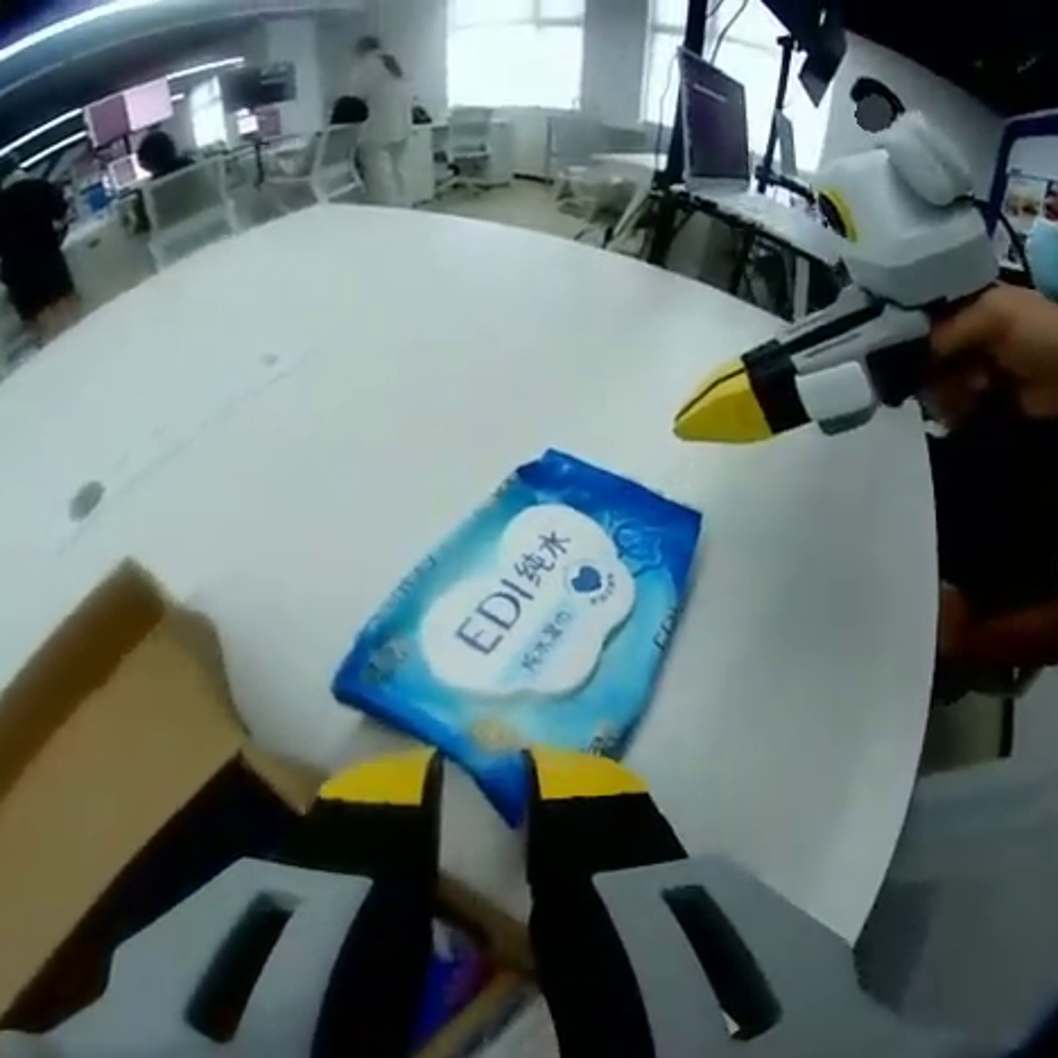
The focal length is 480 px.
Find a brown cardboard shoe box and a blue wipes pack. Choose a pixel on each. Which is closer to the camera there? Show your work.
Brown cardboard shoe box: pixel (111, 781), depth ≈ 16.1 cm
Blue wipes pack: pixel (523, 638), depth ≈ 19.6 cm
Compare the depths: 16.1 < 19.6
Closer: brown cardboard shoe box
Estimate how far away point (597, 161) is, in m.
1.633
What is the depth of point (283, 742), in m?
0.199
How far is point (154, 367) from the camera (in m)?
0.413
